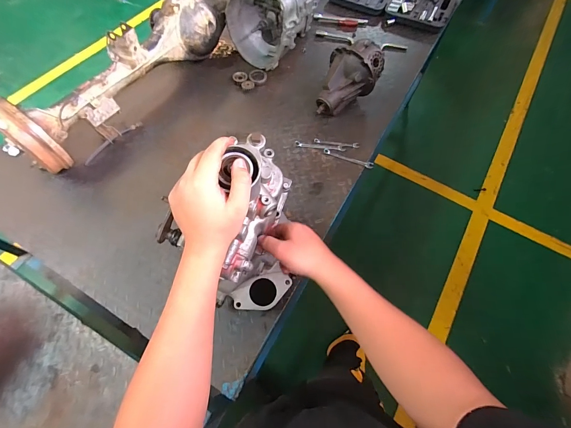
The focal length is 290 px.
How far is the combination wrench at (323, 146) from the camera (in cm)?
104.4
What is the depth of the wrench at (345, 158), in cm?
100.6
